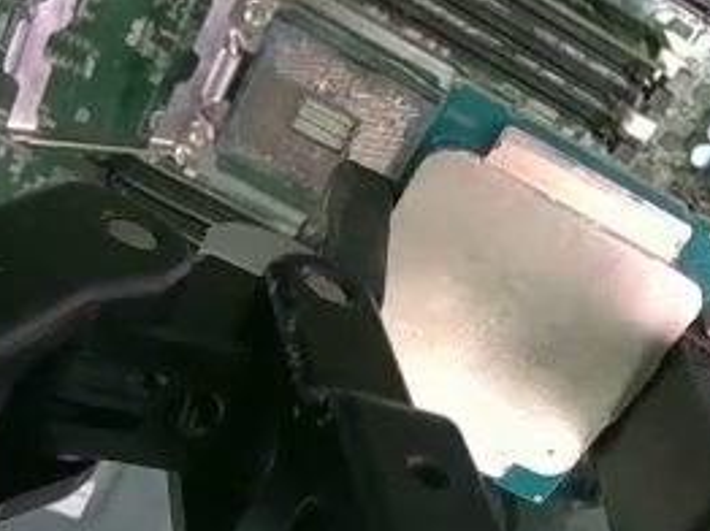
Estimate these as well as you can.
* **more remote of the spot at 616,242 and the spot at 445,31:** the spot at 445,31
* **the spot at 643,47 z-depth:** 34.2 cm
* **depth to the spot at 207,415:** 10.7 cm
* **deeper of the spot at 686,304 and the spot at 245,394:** the spot at 686,304
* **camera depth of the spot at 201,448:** 10.8 cm
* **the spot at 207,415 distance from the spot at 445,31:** 26.1 cm
